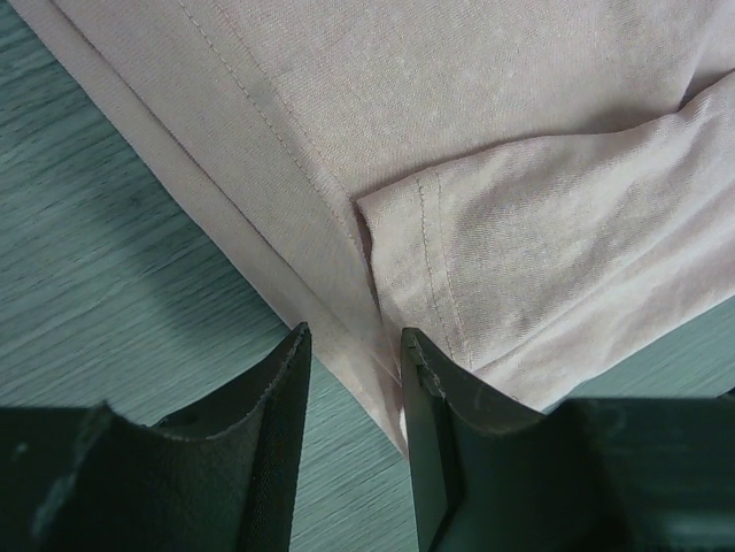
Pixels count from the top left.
**how far between the spot at pixel 544,245 and the spot at pixel 448,280
(Unit: centimeters)**
3.7 centimetres

**Does the spot at pixel 325,30 appear deeper in the image than the spot at pixel 637,92? Answer yes or no.**
no

**I'd like the distance from the camera to the spot at pixel 191,418. (Unit: centimeters)**
7.4 centimetres

